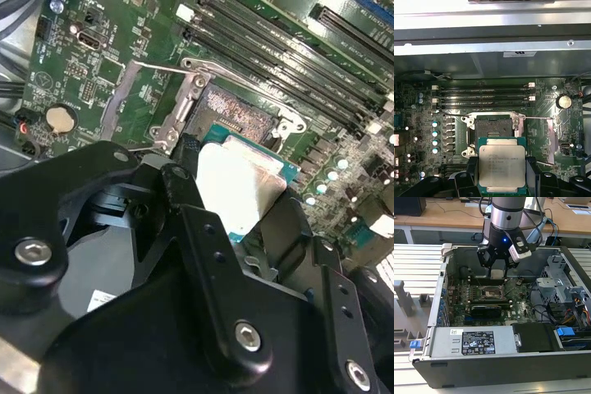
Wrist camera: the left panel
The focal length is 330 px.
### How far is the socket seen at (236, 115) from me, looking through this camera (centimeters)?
The socket seen at (236, 115) sits about 23.5cm away.

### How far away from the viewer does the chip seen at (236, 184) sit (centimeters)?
I'd estimate 14.3cm.

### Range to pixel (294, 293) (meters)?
About 0.093m.

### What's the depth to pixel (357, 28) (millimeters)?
Maybe 196mm.

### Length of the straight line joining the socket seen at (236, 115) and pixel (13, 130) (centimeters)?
Straight line: 18.2cm.

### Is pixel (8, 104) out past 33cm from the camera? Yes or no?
No

